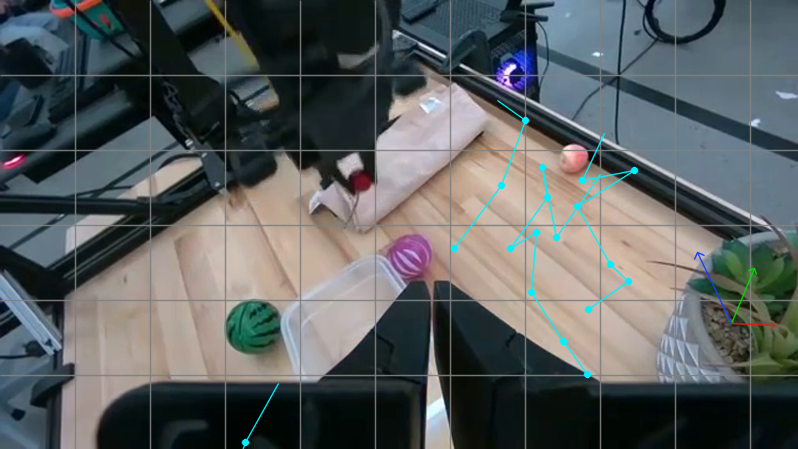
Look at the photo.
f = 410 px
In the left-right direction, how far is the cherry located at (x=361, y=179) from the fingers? left: 4.6 centimetres
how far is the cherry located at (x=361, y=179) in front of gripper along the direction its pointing 29.7 centimetres
